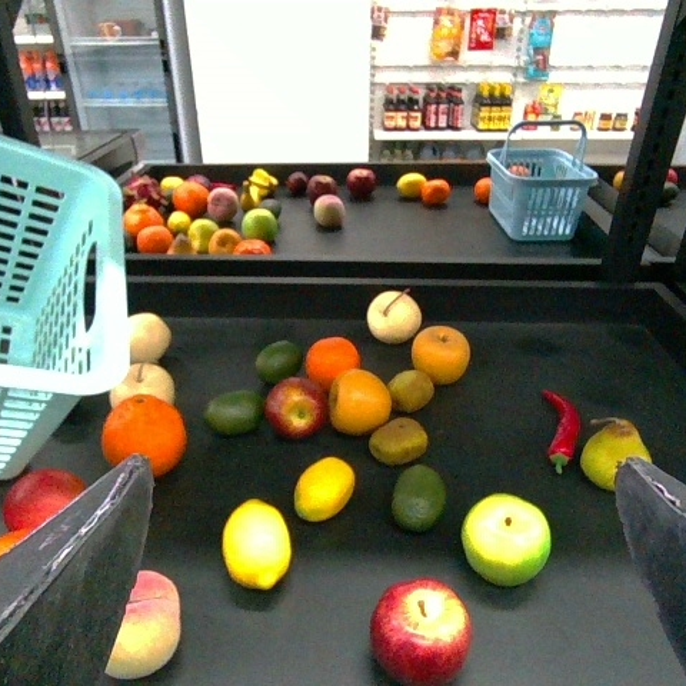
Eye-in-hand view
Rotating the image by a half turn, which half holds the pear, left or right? left
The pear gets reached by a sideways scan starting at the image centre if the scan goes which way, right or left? right
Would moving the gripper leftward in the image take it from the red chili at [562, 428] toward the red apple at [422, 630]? yes
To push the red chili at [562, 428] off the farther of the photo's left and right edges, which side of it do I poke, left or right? right
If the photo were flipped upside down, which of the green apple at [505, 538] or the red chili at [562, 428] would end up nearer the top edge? the green apple
